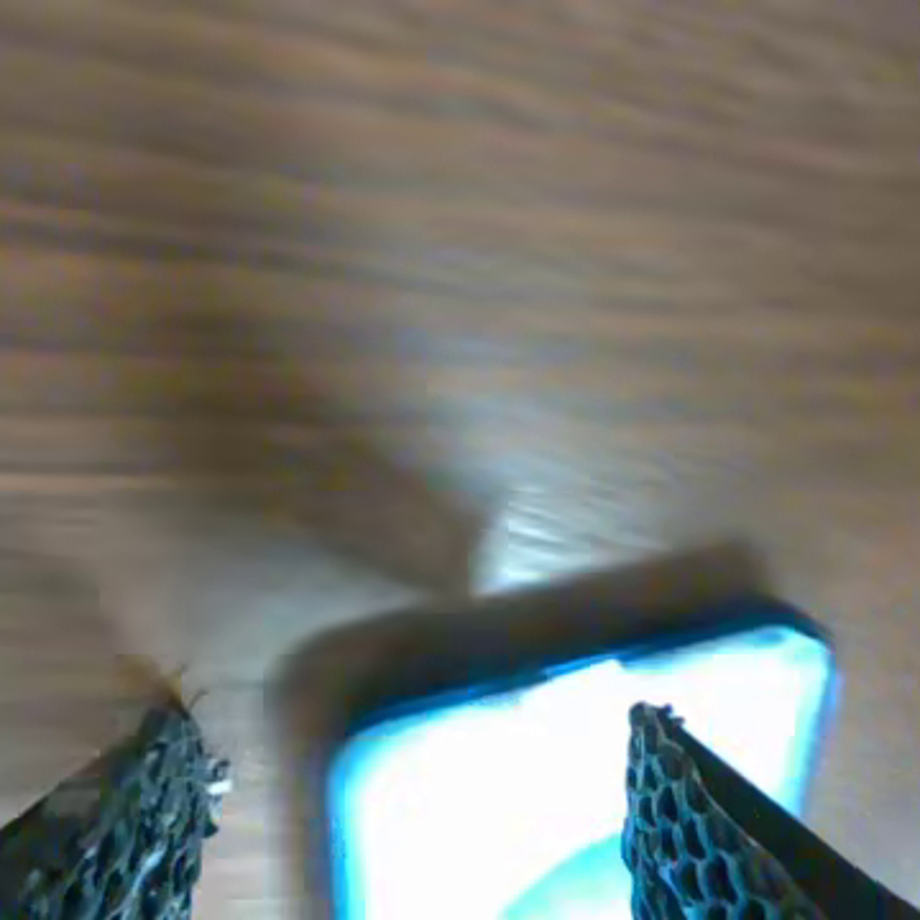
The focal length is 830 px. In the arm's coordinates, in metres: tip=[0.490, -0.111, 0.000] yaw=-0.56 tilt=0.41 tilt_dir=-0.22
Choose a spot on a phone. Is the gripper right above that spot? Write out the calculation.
Phone: at (481, 775)
Spot straight below the gripper: (409, 735)
Error right in the picture ~ 0.010 m
Error up in the picture ~ -0.008 m
Picture right, in the arm's axes = (cos(yaw), sin(yaw)) = (cos(-0.56), sin(-0.56)) = (0.847, -0.531)
Picture up, in the arm's axes = (-sin(yaw), cos(yaw)) = (0.531, 0.847)
Move = error right * picture right + error up * picture up = 0.010 * (0.847, -0.531) + (-0.008) * (0.531, 0.847) = (0.004, -0.012) m
Goal = tip + move = (0.490, -0.111) + (0.004, -0.012) = (0.494, -0.123) m
Length of the move = sqrt(0.004**2 + (-0.012)**2) = 0.013 m
Lined up (within 0.02 m)? 0.013 < 0.02, so yes
